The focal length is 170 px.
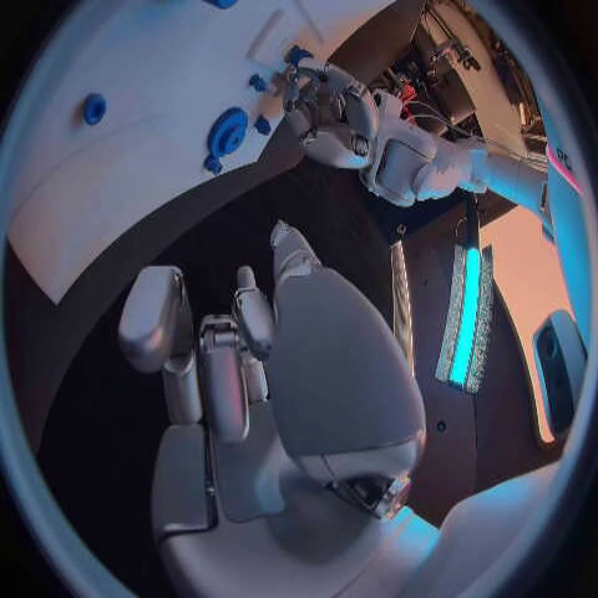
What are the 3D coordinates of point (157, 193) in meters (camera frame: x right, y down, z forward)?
(-0.161, -0.099, 0.143)

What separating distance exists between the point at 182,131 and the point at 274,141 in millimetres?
276

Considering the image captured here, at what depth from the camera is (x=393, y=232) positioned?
103.37 inches

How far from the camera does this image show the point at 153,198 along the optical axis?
0.466ft

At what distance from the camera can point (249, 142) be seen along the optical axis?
9.49 inches

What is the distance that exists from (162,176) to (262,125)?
160 mm

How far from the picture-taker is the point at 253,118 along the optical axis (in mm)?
191

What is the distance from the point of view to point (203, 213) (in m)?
0.311

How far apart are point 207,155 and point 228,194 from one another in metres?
0.191

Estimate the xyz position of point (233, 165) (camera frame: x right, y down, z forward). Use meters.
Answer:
(-0.111, -0.195, 0.256)

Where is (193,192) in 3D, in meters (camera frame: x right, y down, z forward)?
(-0.168, -0.142, 0.228)

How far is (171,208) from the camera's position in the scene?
0.201 meters

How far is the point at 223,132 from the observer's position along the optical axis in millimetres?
152

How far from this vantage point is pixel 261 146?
286mm

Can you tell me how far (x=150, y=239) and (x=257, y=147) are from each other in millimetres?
239

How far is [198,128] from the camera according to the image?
0.128m
